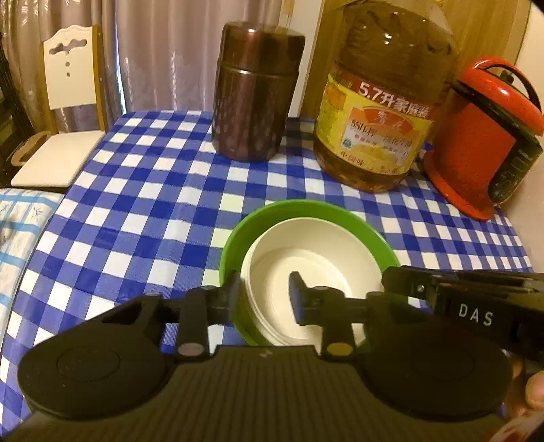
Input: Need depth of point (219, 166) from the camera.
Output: ~14.1 in.
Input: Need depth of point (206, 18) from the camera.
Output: ~36.8 in.
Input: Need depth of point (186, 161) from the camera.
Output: ~14.0 in.
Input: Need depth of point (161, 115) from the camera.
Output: ~17.2 in.
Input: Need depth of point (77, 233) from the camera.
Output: ~9.5 in.
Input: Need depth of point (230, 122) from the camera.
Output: ~13.3 in.
